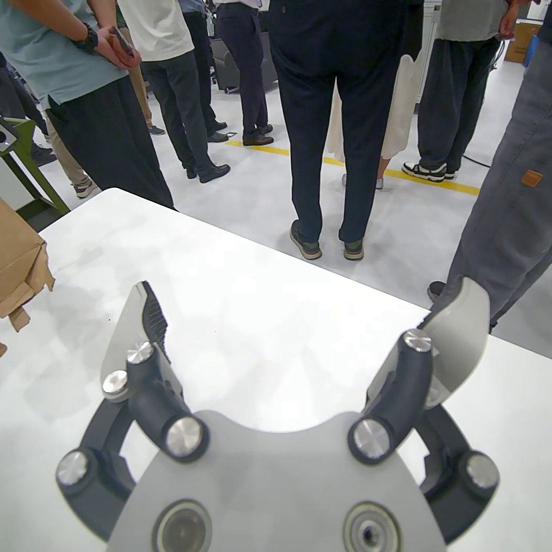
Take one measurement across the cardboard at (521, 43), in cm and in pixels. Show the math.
Actual size ≈ 60.1 cm
Endpoints: (515, 61), (530, 20)
Size in the image = √((530 - 515)² + (61 - 20)²) = 44 px
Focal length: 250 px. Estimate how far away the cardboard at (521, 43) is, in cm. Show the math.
Depth = focal length × actual size / size in the image = 250 × 60.1 / 44 = 341.5 cm
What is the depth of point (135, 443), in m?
0.270
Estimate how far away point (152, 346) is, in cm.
8.2
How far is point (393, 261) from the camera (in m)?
1.197
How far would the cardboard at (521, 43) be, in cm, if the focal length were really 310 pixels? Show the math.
Depth = focal length × actual size / size in the image = 310 × 60.1 / 44 = 423.4 cm
